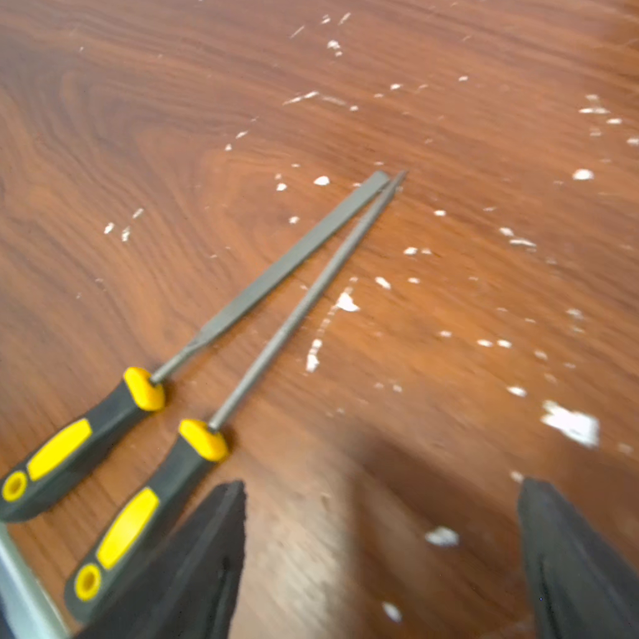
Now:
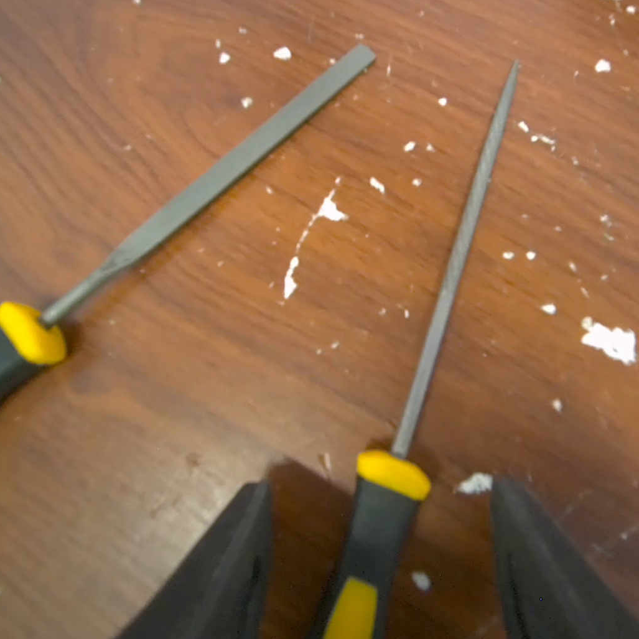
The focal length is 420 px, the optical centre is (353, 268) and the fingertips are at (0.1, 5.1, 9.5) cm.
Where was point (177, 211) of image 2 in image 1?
[240, 303]
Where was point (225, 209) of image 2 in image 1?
[273, 302]
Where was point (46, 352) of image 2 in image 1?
[152, 402]
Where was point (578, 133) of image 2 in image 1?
[554, 235]
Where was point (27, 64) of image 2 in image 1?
[158, 199]
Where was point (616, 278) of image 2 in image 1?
[581, 366]
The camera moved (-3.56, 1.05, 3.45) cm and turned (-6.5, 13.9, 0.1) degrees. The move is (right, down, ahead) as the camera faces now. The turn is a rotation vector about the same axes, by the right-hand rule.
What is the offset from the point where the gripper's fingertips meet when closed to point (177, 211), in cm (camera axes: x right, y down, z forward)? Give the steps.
In image 1: (240, 303)
Lens distortion: small
Corrected for the turn = (240, 303) rotated by (6.5, -13.9, -0.1) degrees = (121, 256)
Parallax in x = 121 − 177 = -56 px
Pixels from centre = 121 − 353 = -232 px
Depth = (focal length × move right − pixels from centre × move ahead) / parallax = (420 × (-3.56) − (-232) × 3.45) / (-56) = (-1495.2 − (-800.4)) / (-56) = -694.8 / (-56) = 12.4 cm
Right of the camera = (x − centre x) × depth / focal length = (177 − 353) × 12.4 / 420 = -5.2 cm
Down from the camera = (y − centre y) × depth / focal length = (211 − 268) × 12.4 / 420 = -1.7 cm
From the fingertips = (right, down, depth) − fingertips = (-5.2, -1.7, 12.4) − (0.1, 5.1, 9.5) = (-5.3, -6.8, 2.9) cm
Between the fingers? no
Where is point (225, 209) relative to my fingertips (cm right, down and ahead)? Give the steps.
In image 1: (273, 302)
Lens distortion: small
Corrected for the turn = (273, 302) rotated by (6.5, -13.9, -0.1) degrees = (160, 255)
Parallax in x = 160 − 225 = -65 px
Pixels from centre = 160 − 353 = -193 px
Depth = (focal length × move right − pixels from centre × move ahead) / parallax = (420 × (-3.56) − (-193) × 3.45) / (-65) = (-1495.2 − (-665.85)) / (-65) = -829.35 / (-65) = 12.8 cm
Right of the camera = (x − centre x) × depth / focal length = (225 − 353) × 12.8 / 420 = -3.9 cm
Down from the camera = (y − centre y) × depth / focal length = (209 − 268) × 12.8 / 420 = -1.8 cm
From the fingertips = (right, down, depth) − fingertips = (-3.9, -1.8, 12.8) − (0.1, 5.1, 9.5) = (-4.0, -6.9, 3.3) cm
Between the fingers? no
